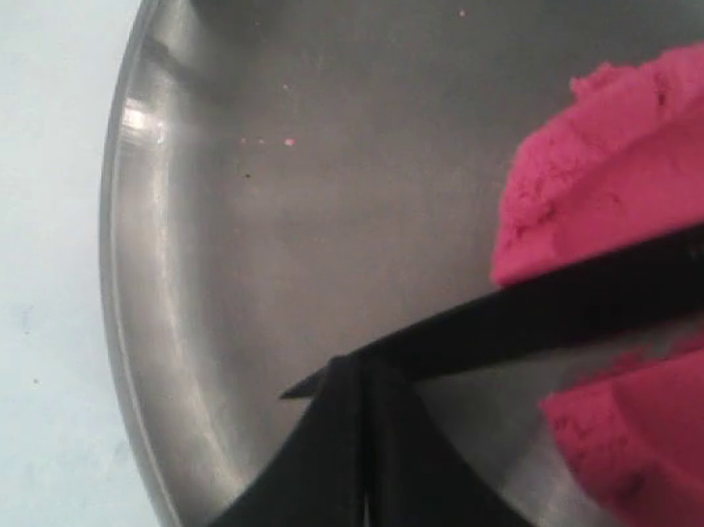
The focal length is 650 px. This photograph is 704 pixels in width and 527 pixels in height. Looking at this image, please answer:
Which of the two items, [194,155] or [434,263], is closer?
[434,263]

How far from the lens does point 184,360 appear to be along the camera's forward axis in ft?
0.461

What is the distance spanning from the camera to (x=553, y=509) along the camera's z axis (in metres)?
0.117

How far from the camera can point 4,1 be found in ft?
0.632

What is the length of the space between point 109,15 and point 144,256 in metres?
0.077

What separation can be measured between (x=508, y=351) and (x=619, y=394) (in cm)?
2.1

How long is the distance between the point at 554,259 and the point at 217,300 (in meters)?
0.074

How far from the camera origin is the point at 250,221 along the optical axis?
0.149 meters

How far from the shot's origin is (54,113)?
17.6cm

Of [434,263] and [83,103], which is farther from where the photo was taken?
[83,103]

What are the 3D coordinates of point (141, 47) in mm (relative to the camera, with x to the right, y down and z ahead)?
(-53, -54, 161)

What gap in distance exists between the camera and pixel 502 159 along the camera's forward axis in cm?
13.6

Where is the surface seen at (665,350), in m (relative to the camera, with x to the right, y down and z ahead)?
(0.052, 0.014, 0.110)

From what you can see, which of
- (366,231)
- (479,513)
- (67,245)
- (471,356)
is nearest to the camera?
(479,513)

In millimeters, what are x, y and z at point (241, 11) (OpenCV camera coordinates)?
(-28, -64, 162)

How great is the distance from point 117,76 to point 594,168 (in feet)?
0.415

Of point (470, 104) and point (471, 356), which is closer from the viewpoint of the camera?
point (471, 356)

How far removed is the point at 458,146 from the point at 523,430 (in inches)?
2.35

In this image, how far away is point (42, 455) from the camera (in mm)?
153

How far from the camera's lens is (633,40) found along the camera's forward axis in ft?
0.436

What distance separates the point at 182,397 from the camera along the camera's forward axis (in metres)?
0.138

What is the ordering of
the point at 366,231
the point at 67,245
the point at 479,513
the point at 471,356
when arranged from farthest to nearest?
the point at 67,245 > the point at 366,231 > the point at 471,356 > the point at 479,513

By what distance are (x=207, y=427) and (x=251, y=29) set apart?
9.6 centimetres
